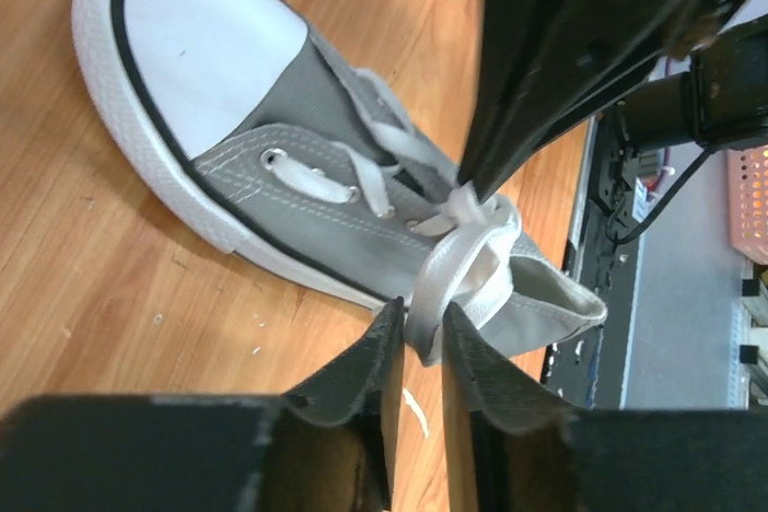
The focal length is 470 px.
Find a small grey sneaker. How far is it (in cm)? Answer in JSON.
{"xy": [272, 142], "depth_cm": 15.9}
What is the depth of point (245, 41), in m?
0.153
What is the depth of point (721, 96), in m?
0.359
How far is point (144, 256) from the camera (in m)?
0.169
